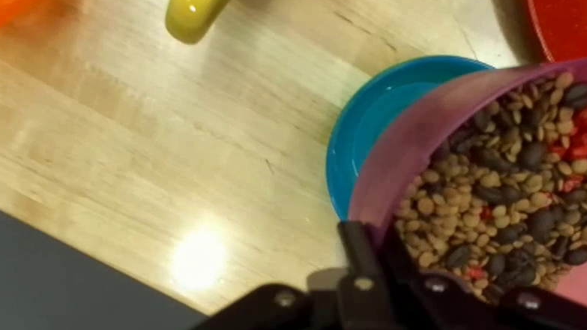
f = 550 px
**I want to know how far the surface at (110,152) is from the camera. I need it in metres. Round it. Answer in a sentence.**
Judging by eye, the surface at (110,152) is 0.37 m from the camera.

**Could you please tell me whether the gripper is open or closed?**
The gripper appears to be closed on the rim of the pink container.

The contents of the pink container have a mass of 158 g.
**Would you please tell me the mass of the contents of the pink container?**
The contents have a mass of 158 g.

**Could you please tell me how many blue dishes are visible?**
There is one blue dish.

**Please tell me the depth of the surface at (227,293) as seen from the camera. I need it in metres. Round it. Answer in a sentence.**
The surface at (227,293) appears at a camera distance of 0.39 m.

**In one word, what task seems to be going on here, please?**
Pouring

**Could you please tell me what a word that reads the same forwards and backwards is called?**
It is called a palindrome.

